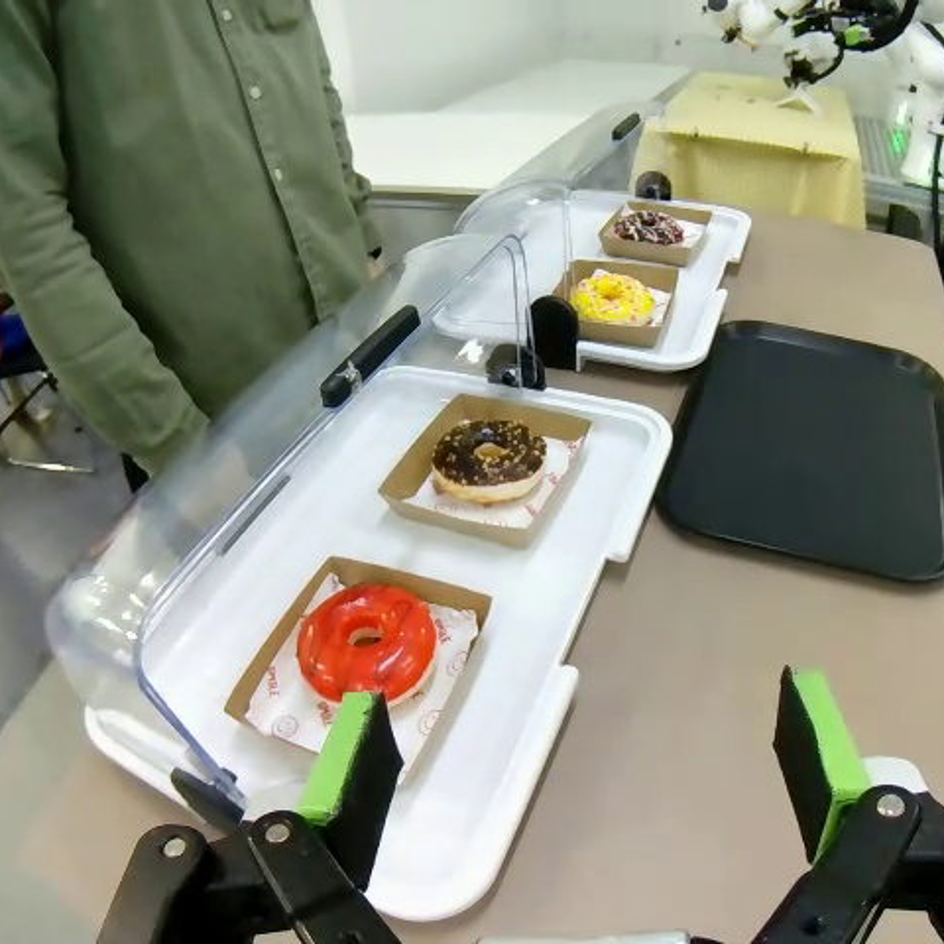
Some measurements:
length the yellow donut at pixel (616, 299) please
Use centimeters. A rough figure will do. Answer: 10 cm
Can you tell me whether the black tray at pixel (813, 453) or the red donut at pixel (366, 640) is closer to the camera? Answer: the red donut
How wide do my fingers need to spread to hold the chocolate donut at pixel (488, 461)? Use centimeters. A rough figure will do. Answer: 9 cm
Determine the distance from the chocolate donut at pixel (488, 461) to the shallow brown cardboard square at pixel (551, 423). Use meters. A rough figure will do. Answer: 0.08 m
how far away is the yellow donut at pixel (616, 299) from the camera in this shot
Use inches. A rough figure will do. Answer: 30 in
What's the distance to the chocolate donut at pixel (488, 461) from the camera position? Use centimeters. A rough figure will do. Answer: 57 cm
